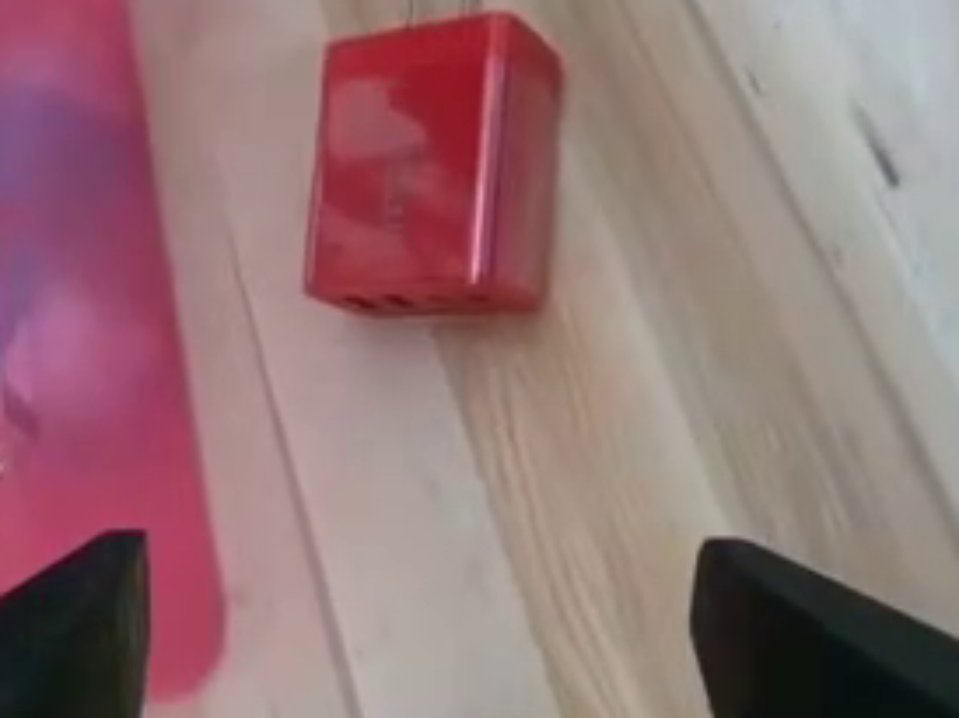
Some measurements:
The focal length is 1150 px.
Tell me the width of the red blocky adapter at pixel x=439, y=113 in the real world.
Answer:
Approx. 2.0 in.
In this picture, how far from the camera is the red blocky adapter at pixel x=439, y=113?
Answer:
Approx. 9.1 in.
